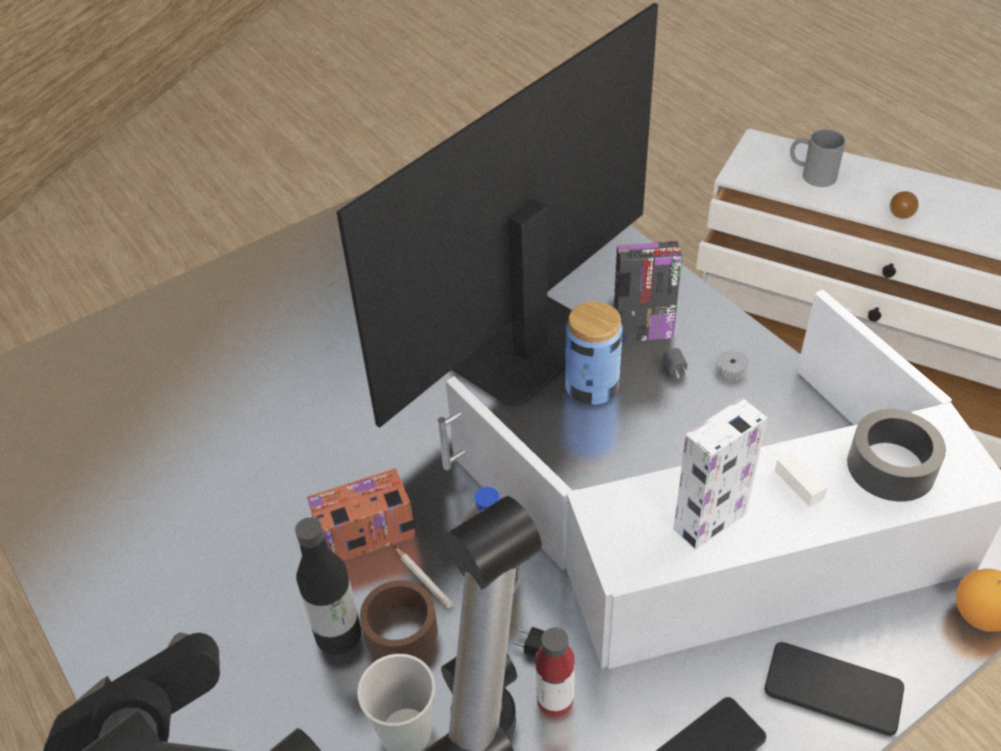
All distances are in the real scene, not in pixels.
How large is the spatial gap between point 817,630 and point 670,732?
23.7cm

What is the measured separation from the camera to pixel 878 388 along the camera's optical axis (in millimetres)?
1512

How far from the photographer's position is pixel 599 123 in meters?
1.58

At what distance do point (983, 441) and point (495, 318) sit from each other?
1.24 meters

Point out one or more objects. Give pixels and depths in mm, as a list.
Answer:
- bottle (326, 591): 1274 mm

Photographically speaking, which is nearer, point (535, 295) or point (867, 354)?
point (867, 354)

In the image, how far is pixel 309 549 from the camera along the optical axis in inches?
48.55

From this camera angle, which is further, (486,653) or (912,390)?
(912,390)

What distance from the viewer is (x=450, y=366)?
159.1cm

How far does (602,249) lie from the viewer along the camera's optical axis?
1891 millimetres

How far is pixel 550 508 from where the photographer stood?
4.518 feet

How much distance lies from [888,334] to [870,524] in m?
1.23

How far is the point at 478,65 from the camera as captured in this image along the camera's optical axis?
11.515 feet

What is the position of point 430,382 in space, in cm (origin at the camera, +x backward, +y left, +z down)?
(-157.2, 10.0, 1.0)

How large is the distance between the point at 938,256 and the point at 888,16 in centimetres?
168.0

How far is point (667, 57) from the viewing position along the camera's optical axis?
137.73 inches

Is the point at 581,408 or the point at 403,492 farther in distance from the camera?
the point at 581,408

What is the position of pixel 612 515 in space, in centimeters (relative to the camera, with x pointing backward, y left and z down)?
(-130.4, -13.4, 16.7)
